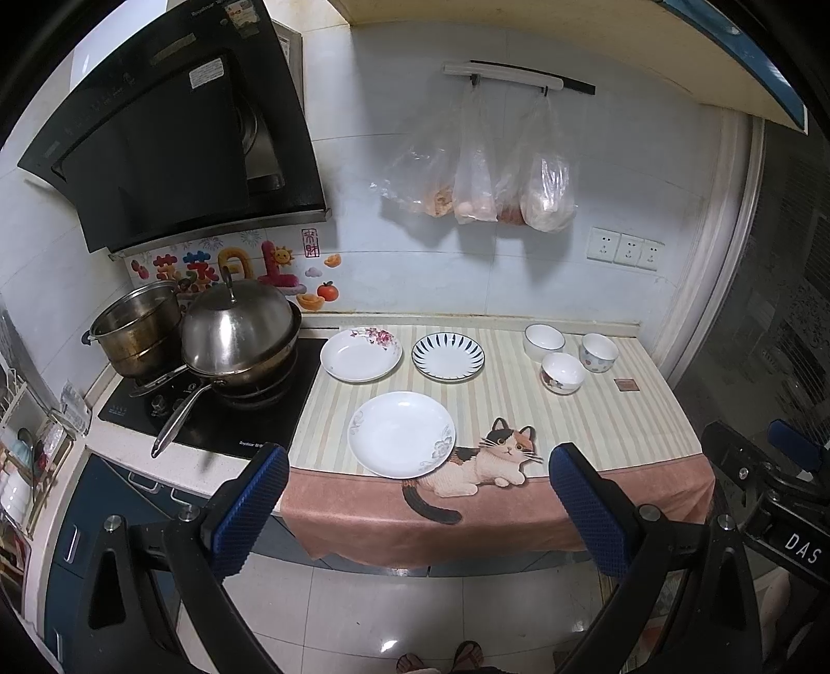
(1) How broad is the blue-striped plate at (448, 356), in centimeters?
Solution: 18.7 centimeters.
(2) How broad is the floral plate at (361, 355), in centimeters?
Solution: 21.1 centimeters.
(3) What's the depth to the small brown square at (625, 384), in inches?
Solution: 29.1 inches.
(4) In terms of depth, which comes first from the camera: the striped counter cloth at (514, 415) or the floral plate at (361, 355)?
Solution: The striped counter cloth.
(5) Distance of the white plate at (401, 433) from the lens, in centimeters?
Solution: 63.6 centimeters.
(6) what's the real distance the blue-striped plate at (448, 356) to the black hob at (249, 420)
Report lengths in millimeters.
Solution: 512 millimeters.
